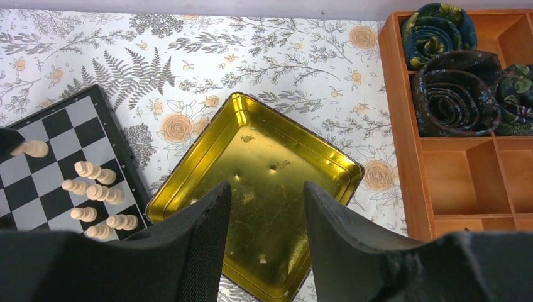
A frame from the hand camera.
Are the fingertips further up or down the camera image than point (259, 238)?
up
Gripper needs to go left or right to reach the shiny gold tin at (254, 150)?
left
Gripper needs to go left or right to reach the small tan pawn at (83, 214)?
left
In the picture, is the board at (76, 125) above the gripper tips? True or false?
true
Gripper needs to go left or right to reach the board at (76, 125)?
left
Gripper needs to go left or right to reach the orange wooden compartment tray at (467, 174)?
right
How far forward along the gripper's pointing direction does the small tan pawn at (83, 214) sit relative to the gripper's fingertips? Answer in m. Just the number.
0.054
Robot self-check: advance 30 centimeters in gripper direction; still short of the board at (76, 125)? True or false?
false
